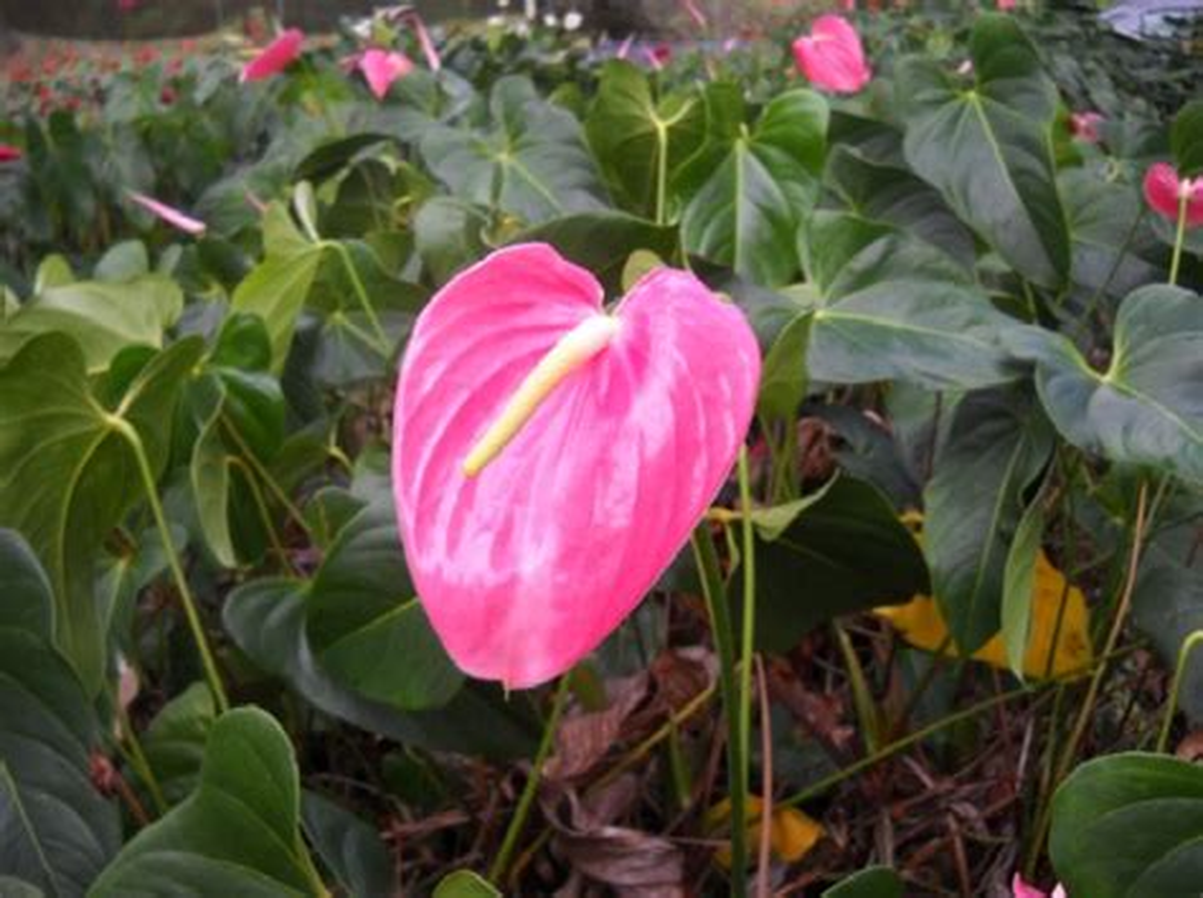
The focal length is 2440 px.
In reality, the pink spathe tip at [567, 452] is 0.095 meters wide.
Comparing how far the pink spathe tip at [567, 452] and the large green leaf at [425, 729] are from the camera, the farther is the large green leaf.
